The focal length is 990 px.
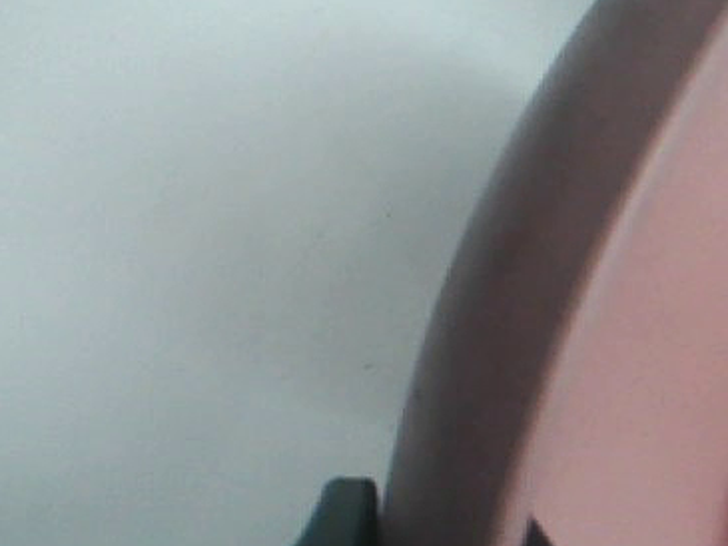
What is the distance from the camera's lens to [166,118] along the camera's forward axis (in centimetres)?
24.1

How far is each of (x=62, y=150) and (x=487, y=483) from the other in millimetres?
174

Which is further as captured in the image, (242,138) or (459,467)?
(242,138)

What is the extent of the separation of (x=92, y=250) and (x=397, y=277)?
9.0 cm

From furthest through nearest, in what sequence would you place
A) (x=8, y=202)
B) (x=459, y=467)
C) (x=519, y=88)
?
(x=519, y=88) → (x=8, y=202) → (x=459, y=467)

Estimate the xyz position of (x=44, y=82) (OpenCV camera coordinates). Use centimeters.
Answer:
(-7.0, -4.2, 22.6)

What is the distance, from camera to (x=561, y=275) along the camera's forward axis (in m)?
0.08

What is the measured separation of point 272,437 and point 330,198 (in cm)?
6.8

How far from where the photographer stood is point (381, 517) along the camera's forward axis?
97 millimetres

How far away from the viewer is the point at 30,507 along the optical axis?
0.24 m

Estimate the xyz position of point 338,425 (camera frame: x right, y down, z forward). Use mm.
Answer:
(-7, 44, 287)

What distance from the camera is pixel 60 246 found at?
0.768ft

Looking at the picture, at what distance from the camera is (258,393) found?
0.27 meters

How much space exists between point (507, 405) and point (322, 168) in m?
0.19

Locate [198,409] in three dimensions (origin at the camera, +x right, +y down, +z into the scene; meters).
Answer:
(-0.043, 0.036, 0.261)

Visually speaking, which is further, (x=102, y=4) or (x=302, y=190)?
(x=302, y=190)

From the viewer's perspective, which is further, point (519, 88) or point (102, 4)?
point (519, 88)

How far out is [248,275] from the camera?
26.1 cm

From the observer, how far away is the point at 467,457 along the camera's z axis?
85mm

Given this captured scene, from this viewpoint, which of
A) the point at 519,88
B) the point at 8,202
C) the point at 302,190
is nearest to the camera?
the point at 8,202

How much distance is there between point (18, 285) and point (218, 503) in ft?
0.27

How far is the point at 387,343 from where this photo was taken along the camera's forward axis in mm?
291

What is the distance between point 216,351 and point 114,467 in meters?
0.04
